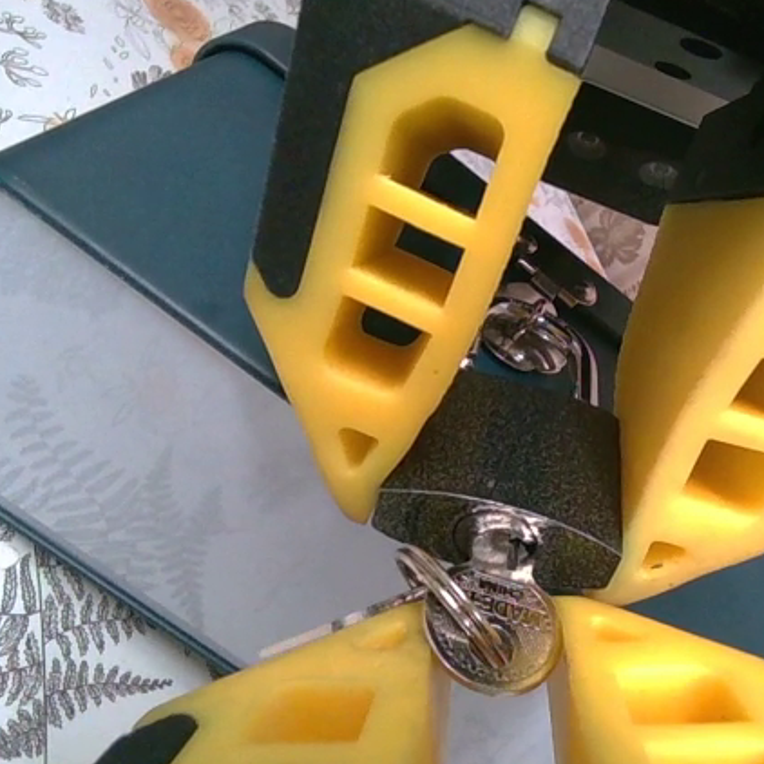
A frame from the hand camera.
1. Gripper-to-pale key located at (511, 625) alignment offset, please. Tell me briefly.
Approximately 0.1 inches to the right and 0.4 inches up.
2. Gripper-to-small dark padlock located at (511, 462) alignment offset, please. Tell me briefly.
Approximately 0.1 inches to the right and 0.9 inches up.
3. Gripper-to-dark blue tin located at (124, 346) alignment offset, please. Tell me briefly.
Approximately 2.5 inches to the left and 0.9 inches up.
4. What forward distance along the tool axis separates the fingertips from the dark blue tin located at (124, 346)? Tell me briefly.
1.7 inches forward.
